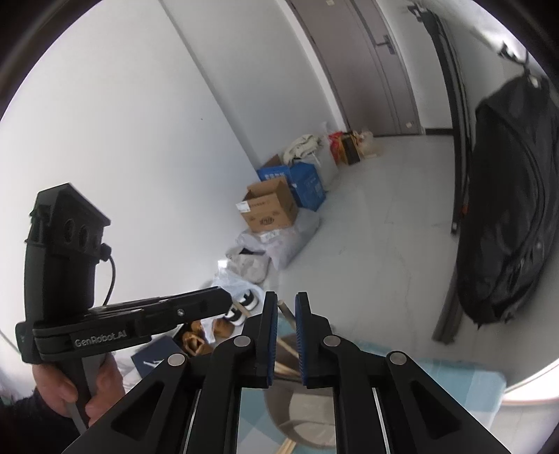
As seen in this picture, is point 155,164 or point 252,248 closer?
point 155,164

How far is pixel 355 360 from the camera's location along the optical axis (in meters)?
0.07

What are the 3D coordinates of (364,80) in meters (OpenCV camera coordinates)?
(0.789, -1.611, 1.590)

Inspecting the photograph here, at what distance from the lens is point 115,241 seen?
72.5 cm

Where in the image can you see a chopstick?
(285, 311)

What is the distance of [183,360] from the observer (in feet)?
0.21

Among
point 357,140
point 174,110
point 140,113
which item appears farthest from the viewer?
point 357,140

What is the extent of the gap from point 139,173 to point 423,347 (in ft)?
4.34

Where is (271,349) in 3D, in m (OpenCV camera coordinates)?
(-0.006, 0.044, 0.081)

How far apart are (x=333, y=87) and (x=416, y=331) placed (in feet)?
7.53

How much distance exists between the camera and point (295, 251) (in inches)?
44.51

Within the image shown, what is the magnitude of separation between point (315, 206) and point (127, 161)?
1.11 metres

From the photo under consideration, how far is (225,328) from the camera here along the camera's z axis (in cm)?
90.8

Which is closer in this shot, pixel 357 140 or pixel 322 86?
pixel 357 140

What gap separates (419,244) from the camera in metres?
0.86

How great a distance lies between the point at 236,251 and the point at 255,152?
651mm

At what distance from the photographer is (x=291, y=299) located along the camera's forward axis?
0.96 meters

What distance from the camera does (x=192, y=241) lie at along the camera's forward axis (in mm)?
1030
